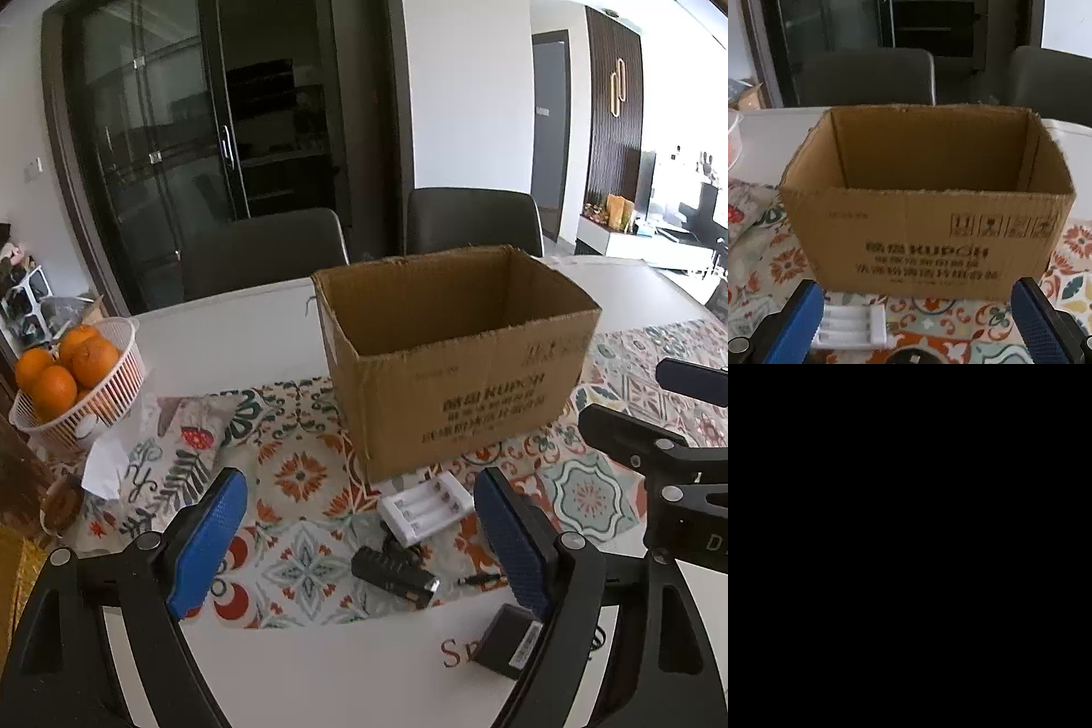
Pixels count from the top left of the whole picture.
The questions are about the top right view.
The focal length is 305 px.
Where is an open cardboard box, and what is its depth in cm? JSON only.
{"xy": [930, 217], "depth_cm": 22.2}
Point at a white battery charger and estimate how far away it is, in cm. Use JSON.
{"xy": [853, 326], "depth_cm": 27.9}
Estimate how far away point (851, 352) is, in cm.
27.1
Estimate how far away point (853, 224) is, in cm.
23.6
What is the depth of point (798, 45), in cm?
150.7
